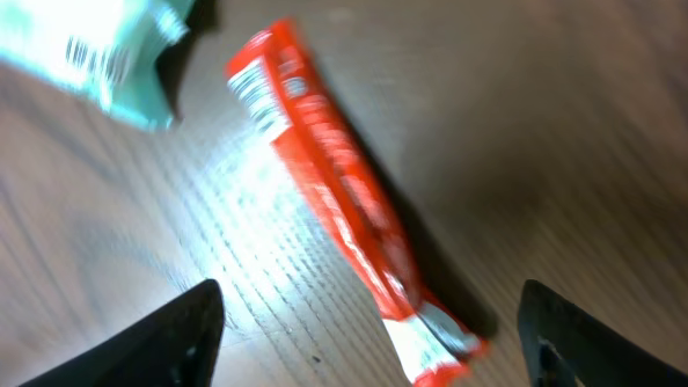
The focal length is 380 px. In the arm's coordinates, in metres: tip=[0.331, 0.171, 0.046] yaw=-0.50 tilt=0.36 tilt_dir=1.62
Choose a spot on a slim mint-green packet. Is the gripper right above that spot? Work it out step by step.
Slim mint-green packet: at (90, 21)
Where the gripper would land: (392, 254)
Gap right in the image ≈ -0.109 m
Gap up in the image ≈ 0.084 m
Image right, in the arm's axes = (cos(yaw), sin(yaw)) = (cos(-0.50), sin(-0.50)) = (0.878, -0.479)
Image up, in the arm's axes = (-sin(yaw), cos(yaw)) = (0.479, 0.878)
Move = gap right · image right + gap up · image up = -0.109 · (0.878, -0.479) + 0.084 · (0.479, 0.878) = (-0.055, 0.126) m
New position = tip + move = (0.331, 0.171) + (-0.055, 0.126) = (0.276, 0.297) m
Distance to move = √((-0.055)² + 0.126²) = 0.137 m
Lined up (within 0.02 m)? 0.137 ≥ 0.02, so no
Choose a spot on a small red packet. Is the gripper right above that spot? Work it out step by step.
Small red packet: at (273, 84)
Where the gripper would land: (392, 254)
Gap right in the image ≈ -0.048 m
Gap up in the image ≈ 0.064 m
Image right, in the arm's axes = (cos(yaw), sin(yaw)) = (cos(-0.50), sin(-0.50)) = (0.878, -0.479)
Image up, in the arm's axes = (-sin(yaw), cos(yaw)) = (0.479, 0.878)
Move = gap right · image right + gap up · image up = -0.048 · (0.878, -0.479) + 0.064 · (0.479, 0.878) = (-0.011, 0.079) m
New position = tip + move = (0.331, 0.171) + (-0.011, 0.079) = (0.320, 0.250) m
Distance to move = √((-0.011)² + 0.079²) = 0.080 m
Lined up (within 0.02 m)? 0.080 ≥ 0.02, so no
